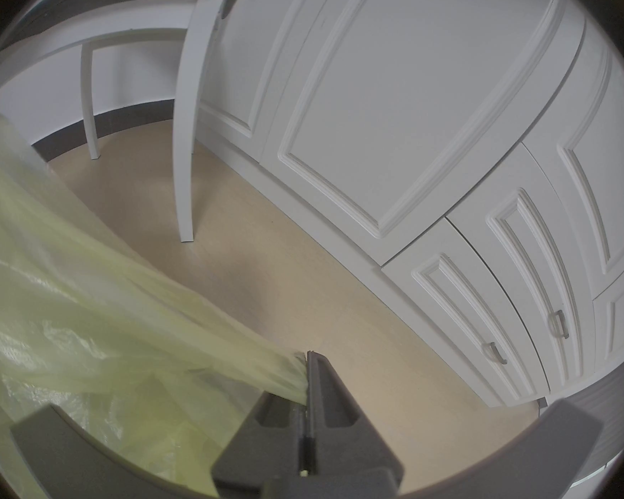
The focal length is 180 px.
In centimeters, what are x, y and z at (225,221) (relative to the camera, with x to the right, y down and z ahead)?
(-19.9, -6.6, 40.3)

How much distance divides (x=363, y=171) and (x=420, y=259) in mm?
208

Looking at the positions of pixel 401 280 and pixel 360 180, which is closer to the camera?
pixel 360 180

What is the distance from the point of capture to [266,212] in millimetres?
480

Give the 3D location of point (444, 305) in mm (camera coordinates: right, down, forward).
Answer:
(305, 123, 362)

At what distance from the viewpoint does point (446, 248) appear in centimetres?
30.9

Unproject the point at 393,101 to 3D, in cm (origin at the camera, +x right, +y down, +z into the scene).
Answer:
(13.5, -24.1, 24.2)

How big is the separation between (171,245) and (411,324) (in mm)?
603

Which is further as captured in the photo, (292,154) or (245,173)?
(245,173)

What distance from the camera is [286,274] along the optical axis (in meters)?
0.393

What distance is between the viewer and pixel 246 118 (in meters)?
0.396

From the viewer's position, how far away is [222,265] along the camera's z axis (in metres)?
0.338

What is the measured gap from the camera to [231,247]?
0.371 meters

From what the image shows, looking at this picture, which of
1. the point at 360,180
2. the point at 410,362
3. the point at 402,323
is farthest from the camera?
the point at 402,323

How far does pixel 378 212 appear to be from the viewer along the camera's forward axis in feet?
1.168

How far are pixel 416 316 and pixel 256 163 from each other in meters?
0.582

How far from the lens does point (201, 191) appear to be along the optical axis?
1.388 ft

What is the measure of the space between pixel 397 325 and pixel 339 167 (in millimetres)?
410

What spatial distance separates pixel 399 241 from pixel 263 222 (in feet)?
1.052

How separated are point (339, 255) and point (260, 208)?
0.795 ft

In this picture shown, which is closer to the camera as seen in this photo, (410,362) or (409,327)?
(410,362)

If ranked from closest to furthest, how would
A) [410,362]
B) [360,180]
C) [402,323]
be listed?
[360,180] → [410,362] → [402,323]

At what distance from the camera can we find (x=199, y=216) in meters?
0.378
